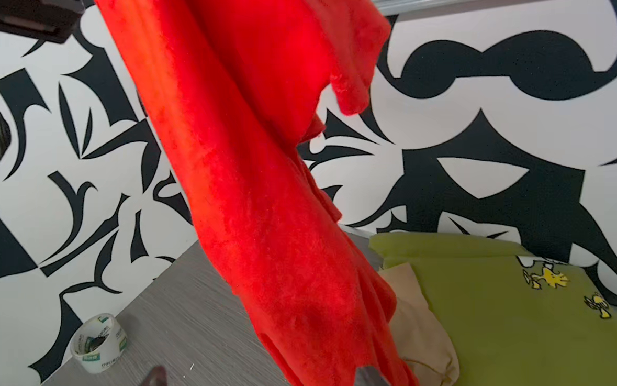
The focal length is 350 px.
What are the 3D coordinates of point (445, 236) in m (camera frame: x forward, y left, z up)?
(0.624, -0.223, -0.068)

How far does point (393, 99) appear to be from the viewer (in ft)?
1.91

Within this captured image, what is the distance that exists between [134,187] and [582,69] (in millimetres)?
787

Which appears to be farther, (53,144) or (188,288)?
(188,288)

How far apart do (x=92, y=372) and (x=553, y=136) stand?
31.66 inches

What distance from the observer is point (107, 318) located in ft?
2.12

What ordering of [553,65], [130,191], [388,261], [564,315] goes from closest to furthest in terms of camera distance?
[553,65] → [564,315] → [388,261] → [130,191]

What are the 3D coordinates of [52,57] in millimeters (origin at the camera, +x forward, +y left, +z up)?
(588, 475, 234)

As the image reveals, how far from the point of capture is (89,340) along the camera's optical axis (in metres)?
0.63

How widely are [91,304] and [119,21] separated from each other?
809 millimetres

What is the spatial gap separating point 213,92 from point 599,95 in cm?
47.4

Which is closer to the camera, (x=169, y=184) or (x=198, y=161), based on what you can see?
(x=198, y=161)

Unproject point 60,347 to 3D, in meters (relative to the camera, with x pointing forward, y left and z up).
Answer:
(0.699, 0.530, -0.307)

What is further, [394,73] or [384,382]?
[394,73]

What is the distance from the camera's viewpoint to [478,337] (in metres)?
0.49

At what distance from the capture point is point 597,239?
0.51 meters

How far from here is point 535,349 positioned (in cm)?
45.8

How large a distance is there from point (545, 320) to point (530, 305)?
0.02 m

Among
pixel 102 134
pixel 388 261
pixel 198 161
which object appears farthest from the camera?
pixel 102 134

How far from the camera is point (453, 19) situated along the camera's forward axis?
470 millimetres

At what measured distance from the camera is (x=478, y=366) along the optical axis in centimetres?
46.5

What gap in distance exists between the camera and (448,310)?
53.2 cm

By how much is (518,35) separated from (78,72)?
2.362 ft
